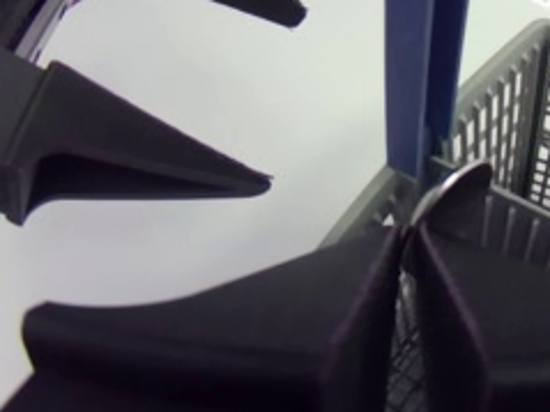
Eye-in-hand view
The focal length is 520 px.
- In this picture, how far from the camera is the point at (26,26) (cm)? A rough figure will do. Write numbers in words.
- Fourteen centimetres
- Distance between the point at (226,383) and the point at (171,275) please
[cm] A rough figure will do. Write numbers in words.
- Twenty-five centimetres
- Determine the distance from the point at (26,26) to the point at (176,192). [cm] A rough figure will do. Write numbers in words.
- Seven centimetres
- How far into the scene is the point at (171,275), counting from the camera (cm)? A rough figure will do. Write numbers in words.
- Twenty-nine centimetres
- What is the distance between the camera and the point at (118,242) (cm)? A rough figure will do. Write numbers in words.
- Thirty-one centimetres
- Compute the depth difference, the point at (300,281) minus the point at (226,383). [cm] A rough figure will do. Write numbers in words.
- Three centimetres
- Which object has the greater depth, the point at (104,141) or the point at (176,192)?
- The point at (176,192)
